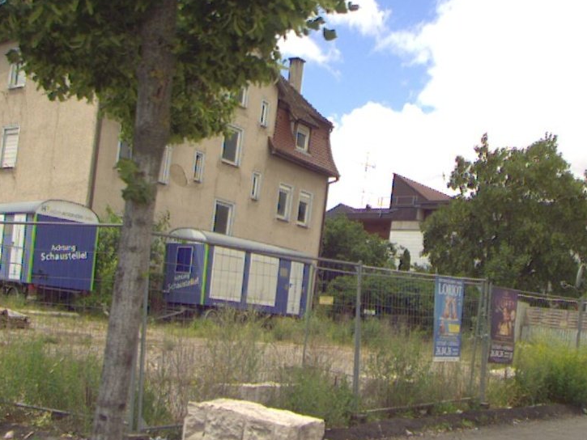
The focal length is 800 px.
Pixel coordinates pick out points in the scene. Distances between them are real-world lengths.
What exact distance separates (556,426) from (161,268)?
408 inches

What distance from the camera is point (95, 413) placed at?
7.12 m

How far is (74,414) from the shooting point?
727cm

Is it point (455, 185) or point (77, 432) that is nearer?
point (77, 432)

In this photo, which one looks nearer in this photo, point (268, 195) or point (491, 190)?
point (268, 195)

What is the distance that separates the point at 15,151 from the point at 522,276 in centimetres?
2737

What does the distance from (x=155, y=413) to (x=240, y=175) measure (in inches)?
1009

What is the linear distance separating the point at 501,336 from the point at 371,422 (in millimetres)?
4149

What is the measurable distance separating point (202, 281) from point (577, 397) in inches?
578

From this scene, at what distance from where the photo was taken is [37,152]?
96.4ft

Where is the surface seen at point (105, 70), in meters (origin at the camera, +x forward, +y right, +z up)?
(3.37, -0.77, 0.58)

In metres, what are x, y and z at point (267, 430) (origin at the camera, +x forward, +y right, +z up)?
(6.45, -0.21, -1.67)

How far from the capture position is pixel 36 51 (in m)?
3.22

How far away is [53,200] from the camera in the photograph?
1115 inches

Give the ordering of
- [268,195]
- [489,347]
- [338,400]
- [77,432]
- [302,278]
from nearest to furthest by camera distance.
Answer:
[77,432] < [338,400] < [489,347] < [302,278] < [268,195]

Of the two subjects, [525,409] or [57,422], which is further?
[525,409]

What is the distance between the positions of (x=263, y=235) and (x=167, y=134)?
102 feet

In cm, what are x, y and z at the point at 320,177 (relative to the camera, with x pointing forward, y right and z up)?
(3711, 121, 181)

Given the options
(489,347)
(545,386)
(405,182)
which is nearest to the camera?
(489,347)

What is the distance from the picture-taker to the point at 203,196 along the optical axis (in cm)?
3131

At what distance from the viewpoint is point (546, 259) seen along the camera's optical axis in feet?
131

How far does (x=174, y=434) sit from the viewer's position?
24.8ft

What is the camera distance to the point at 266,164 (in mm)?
34241
